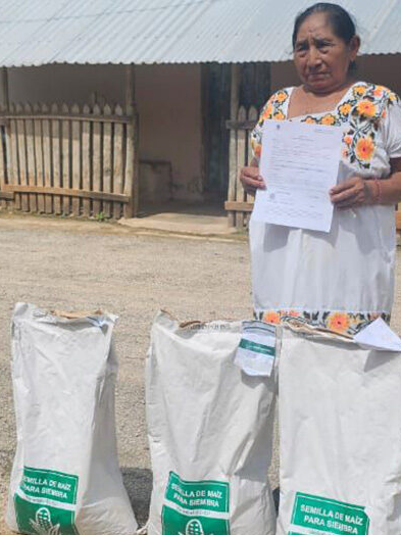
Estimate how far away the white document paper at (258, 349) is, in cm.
243.0
